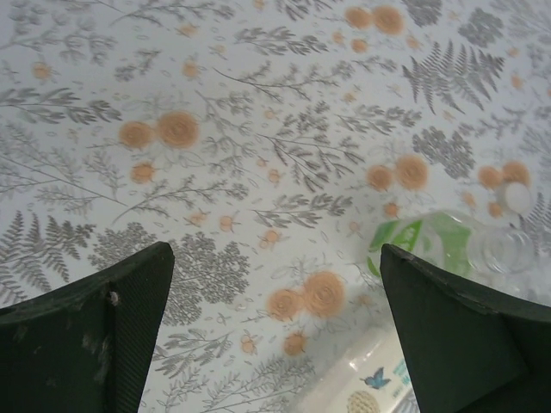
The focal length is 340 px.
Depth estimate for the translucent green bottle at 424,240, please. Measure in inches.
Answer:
10.4 in
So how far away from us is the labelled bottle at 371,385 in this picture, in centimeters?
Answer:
27.4 cm
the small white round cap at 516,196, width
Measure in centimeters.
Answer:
3.7 cm
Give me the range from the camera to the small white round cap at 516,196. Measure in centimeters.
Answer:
39.8 cm
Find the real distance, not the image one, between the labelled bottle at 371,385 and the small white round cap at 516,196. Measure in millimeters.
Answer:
290 mm
